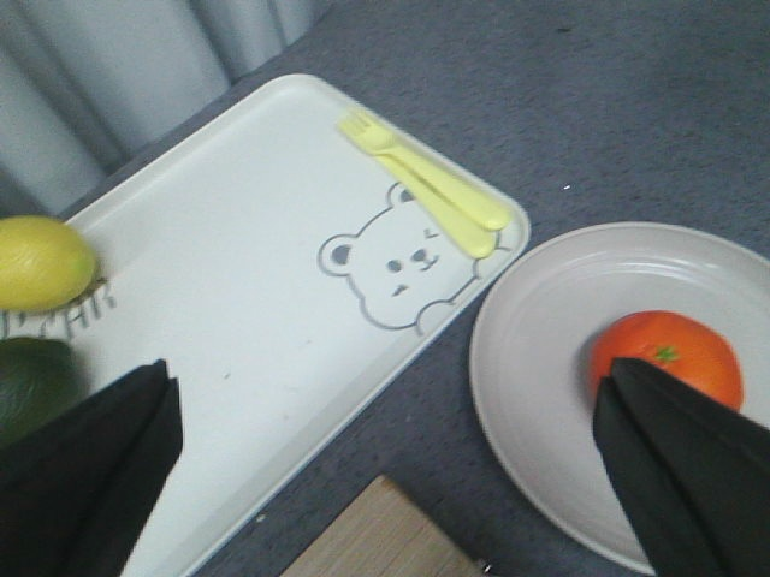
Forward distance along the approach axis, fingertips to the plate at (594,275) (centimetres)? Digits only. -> 23.8
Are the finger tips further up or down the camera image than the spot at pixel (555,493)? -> up
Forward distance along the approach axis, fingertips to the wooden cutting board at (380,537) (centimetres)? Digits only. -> 13.1
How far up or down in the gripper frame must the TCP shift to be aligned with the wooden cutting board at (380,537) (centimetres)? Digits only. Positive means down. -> 15.7
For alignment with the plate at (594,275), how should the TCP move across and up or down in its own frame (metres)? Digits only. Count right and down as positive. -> [0.131, 0.062]
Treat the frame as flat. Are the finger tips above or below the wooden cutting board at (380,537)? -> above
